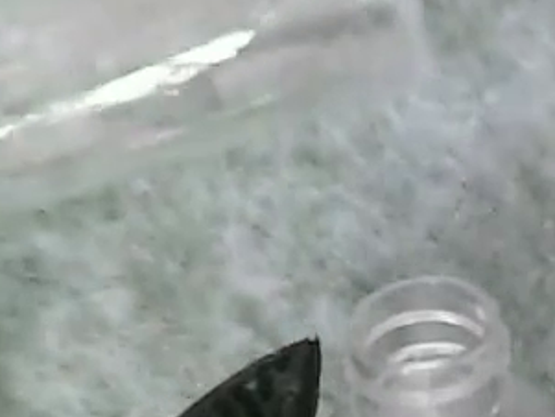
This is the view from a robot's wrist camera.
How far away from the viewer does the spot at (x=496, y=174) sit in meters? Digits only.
0.140
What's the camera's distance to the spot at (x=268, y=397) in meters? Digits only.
0.117
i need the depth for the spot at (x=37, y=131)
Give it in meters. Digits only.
0.143
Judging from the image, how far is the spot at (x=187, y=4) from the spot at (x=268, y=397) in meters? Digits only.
0.063
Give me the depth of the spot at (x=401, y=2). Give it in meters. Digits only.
0.136
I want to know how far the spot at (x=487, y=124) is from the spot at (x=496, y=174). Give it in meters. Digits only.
0.009
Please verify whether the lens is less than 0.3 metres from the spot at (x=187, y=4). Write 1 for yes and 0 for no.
1
